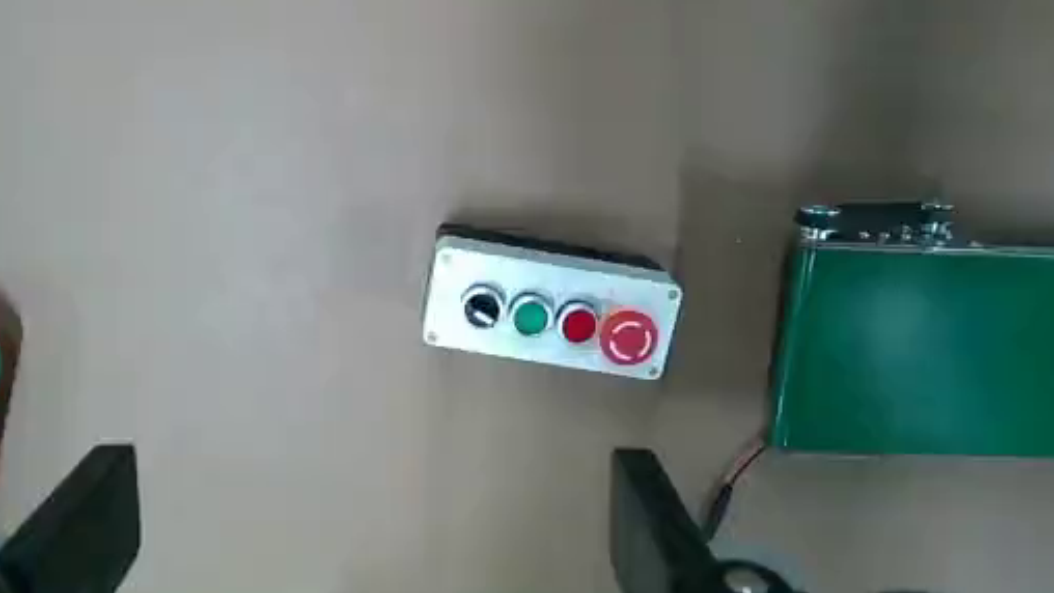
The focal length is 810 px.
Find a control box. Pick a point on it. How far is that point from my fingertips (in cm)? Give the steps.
Where the fingertips would meet: pixel (380, 461), depth ≈ 15.6 cm
Control box: pixel (509, 297), depth ≈ 55.2 cm
Forward = object depth - fingertip depth = 55.2 - 15.6 = 39.6 cm
Right of the fingertips ≈ 6.7 cm
Down from the fingertips ≈ 1.6 cm
Distance = √(forward² + right² + down²) = √(39.6² + 6.7² + 1.6²) = 40.2 cm
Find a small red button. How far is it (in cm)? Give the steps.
Pixel: (629, 339)
Edge pixels: (603, 331), (657, 345)
Apparent size = √((657 - 603)² + (345 - 331)²) = 56 px
Actual size ≈ 3.7 cm
Depth = focal length × actual size / apparent size = 810 × 3.7 / 56 = 53.5 cm
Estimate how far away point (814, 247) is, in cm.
54.8
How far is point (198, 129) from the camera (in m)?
0.591
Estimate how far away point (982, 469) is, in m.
0.651
